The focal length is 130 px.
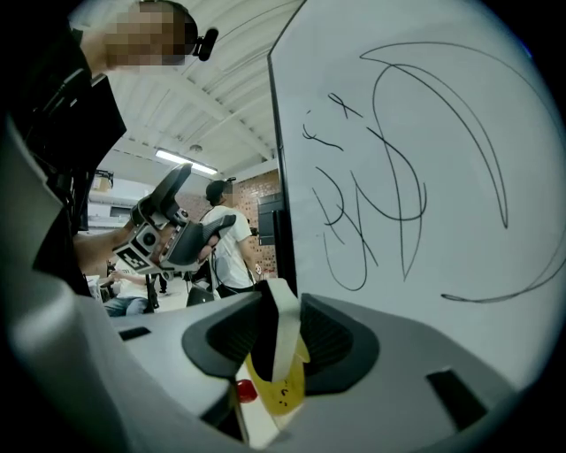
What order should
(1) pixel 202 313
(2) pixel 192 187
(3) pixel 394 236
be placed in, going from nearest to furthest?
(1) pixel 202 313, (3) pixel 394 236, (2) pixel 192 187

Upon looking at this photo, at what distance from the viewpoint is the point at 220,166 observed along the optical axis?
10.094 feet

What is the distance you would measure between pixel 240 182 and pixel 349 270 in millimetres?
3378

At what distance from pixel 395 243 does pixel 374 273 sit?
0.106ft

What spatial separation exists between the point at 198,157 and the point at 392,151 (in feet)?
11.02

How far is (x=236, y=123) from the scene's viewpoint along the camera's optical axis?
1712 millimetres

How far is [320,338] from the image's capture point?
0.07 meters

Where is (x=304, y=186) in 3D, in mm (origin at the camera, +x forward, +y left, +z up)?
(175, -31, 53)

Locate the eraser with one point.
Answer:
(283,337)

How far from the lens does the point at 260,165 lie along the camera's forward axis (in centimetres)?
288.4

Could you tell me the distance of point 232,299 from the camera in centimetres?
8.6

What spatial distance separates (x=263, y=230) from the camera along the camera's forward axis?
1894mm

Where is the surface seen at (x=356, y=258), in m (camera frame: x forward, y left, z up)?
(0.114, -0.071, -0.031)

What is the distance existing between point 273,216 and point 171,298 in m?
3.42

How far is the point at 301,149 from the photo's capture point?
0.18m

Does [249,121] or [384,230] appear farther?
[249,121]

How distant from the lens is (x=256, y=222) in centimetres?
282.1

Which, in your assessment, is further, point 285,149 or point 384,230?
point 285,149
